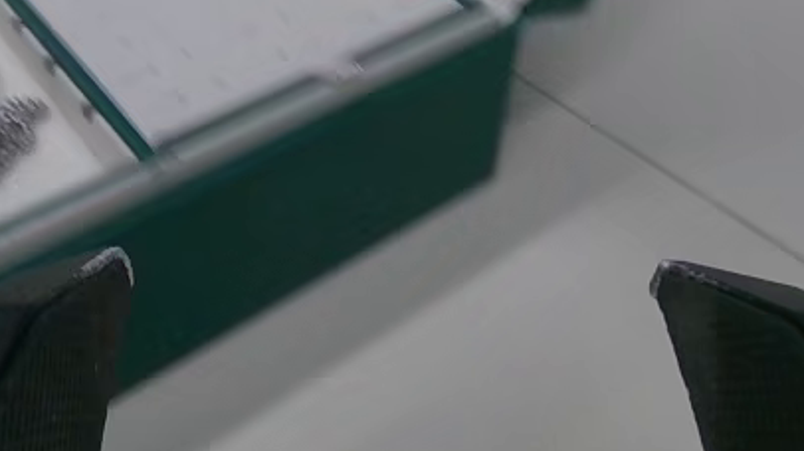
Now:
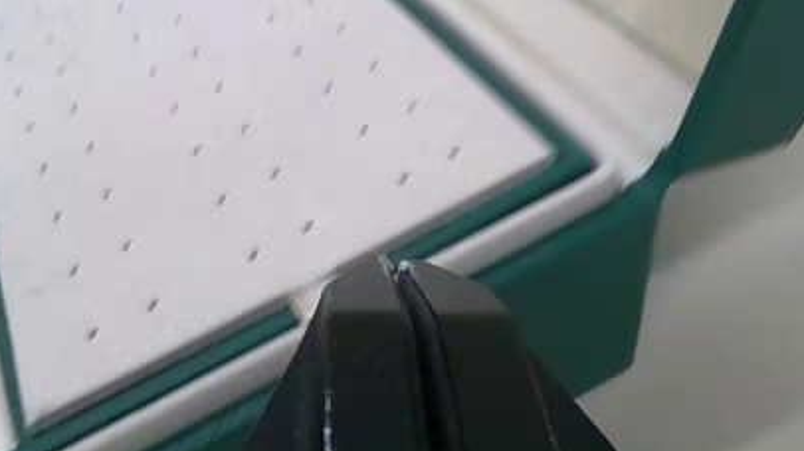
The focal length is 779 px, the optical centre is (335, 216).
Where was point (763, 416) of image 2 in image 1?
[249, 428]
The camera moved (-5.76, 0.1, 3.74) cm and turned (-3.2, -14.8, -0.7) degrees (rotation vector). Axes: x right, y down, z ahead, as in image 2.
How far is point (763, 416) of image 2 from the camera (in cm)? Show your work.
In image 1: (249, 428)
Lens distortion: small
Corrected for the turn = (249, 428) rotated by (3.2, 14.8, 0.7) degrees = (449, 383)
Shift in x = 449 - 763 = -314 px
Pixels from centre = 449 - 335 = 114 px
Depth = (focal length * move right - pixels from centre * move ahead) / shift = (779 * (-5.76) - 114 * 3.74) / (-314) = (-4487.04 - 426.36) / (-314) = -4913.4 / (-314) = 15.6 cm
